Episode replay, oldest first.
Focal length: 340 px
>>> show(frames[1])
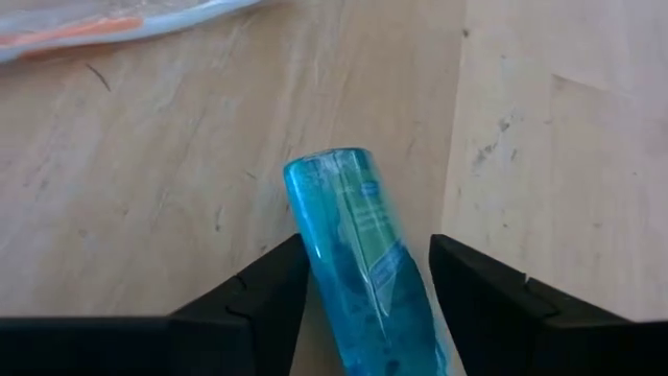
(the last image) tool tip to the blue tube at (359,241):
28 mm
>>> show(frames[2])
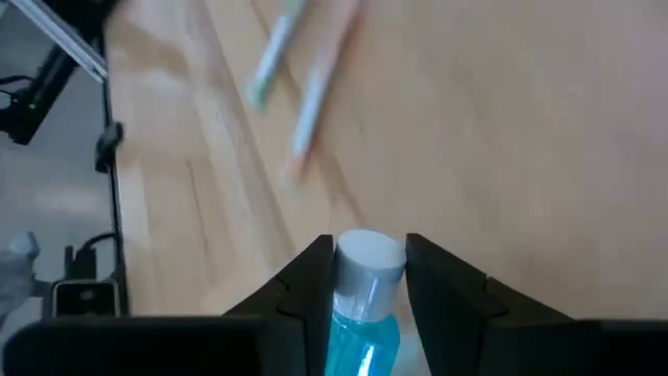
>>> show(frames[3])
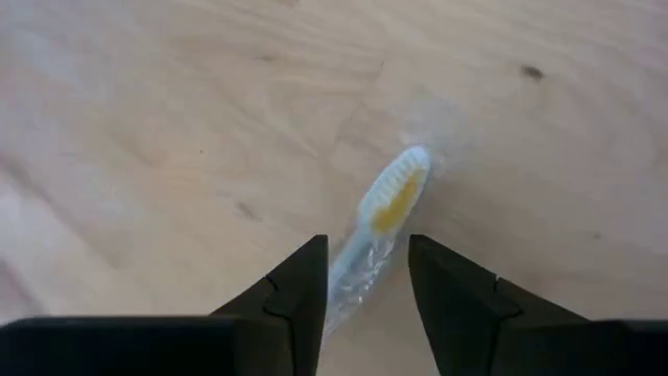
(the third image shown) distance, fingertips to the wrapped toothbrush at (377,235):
14 mm
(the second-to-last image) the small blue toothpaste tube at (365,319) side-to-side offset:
2 mm to the left
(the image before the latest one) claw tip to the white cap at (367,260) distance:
13 mm
